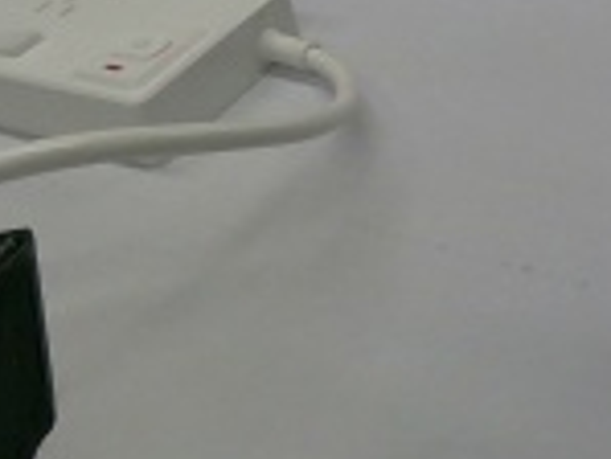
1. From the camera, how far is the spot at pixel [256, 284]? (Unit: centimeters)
23.6 cm.
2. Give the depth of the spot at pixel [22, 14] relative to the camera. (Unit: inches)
13.2 in.
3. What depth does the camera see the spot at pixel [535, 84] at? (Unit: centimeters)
28.8 cm.
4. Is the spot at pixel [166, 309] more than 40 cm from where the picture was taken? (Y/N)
N.
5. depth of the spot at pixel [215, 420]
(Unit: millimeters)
205 mm.
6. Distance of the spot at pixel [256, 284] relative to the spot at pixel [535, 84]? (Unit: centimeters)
12.0 cm.
